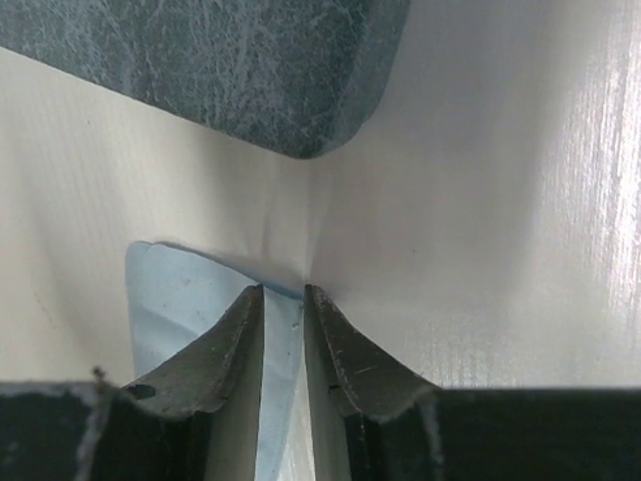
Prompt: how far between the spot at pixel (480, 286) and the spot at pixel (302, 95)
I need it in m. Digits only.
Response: 0.067

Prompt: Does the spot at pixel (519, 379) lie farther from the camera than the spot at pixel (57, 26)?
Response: yes

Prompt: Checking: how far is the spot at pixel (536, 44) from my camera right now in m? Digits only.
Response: 0.105

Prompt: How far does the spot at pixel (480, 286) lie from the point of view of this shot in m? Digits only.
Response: 0.129

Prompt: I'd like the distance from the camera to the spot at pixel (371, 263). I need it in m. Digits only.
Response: 0.138

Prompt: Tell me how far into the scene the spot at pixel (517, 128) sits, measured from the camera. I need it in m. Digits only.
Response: 0.112

